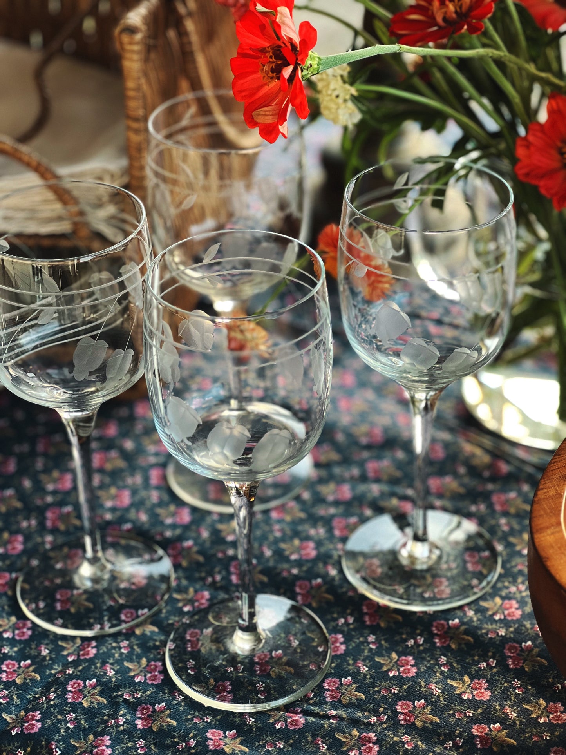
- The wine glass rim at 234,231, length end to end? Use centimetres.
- 6.5 centimetres.
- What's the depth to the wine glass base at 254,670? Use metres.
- 0.551 metres.
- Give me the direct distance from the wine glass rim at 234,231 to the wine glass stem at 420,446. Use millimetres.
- 131 millimetres.
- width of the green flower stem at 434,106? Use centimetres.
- 0.3 centimetres.
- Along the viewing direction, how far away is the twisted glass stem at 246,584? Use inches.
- 21.7 inches.
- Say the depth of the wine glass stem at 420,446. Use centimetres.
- 59.5 centimetres.
